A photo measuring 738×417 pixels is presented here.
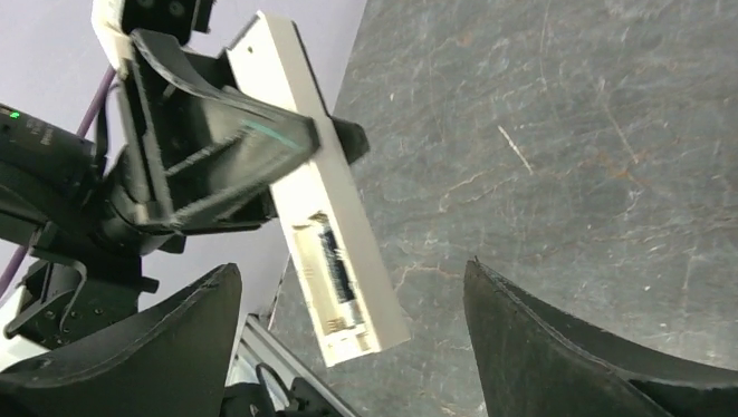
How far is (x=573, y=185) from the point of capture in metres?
0.40

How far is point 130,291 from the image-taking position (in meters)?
0.31

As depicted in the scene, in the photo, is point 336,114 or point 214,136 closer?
point 214,136

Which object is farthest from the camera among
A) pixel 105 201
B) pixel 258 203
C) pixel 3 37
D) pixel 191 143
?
pixel 3 37

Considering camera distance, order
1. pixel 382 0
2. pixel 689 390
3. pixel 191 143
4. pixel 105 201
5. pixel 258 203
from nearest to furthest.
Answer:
pixel 689 390, pixel 191 143, pixel 258 203, pixel 105 201, pixel 382 0

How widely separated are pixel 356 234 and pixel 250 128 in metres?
0.06

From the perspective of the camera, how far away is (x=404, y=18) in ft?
2.18

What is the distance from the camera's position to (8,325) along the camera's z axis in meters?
0.30

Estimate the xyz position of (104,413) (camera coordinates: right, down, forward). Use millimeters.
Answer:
(-38, 30, 68)

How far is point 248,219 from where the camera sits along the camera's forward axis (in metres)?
0.25

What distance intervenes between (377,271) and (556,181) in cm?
27.0

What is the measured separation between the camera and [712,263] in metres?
0.30

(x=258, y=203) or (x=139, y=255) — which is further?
(x=139, y=255)

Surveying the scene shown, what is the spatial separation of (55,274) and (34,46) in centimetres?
44.2

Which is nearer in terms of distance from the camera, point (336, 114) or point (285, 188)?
point (285, 188)

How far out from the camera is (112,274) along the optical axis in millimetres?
306

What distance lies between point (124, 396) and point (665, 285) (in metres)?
0.34

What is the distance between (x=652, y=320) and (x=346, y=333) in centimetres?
24.2

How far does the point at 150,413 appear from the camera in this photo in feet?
0.27

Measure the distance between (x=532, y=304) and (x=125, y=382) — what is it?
8.2cm

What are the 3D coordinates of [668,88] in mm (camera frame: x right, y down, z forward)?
(217, -87, 356)

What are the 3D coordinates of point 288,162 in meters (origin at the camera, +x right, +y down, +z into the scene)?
(-0.032, -0.018, 0.191)

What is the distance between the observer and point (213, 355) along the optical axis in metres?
0.12
